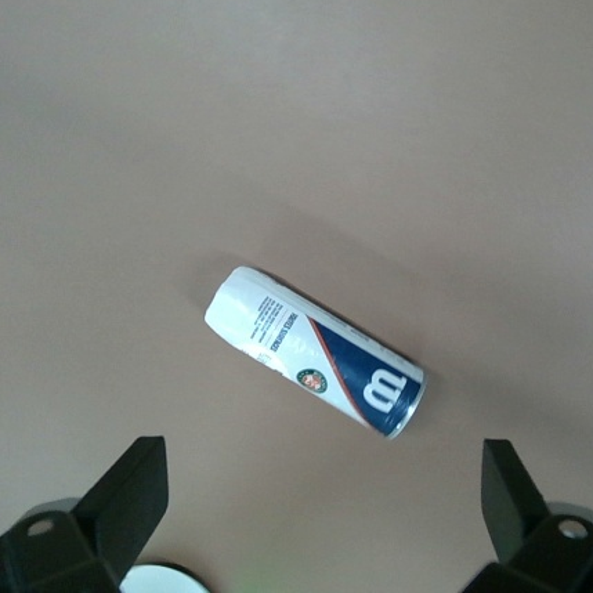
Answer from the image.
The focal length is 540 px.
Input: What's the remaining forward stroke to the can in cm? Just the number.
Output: 31.9
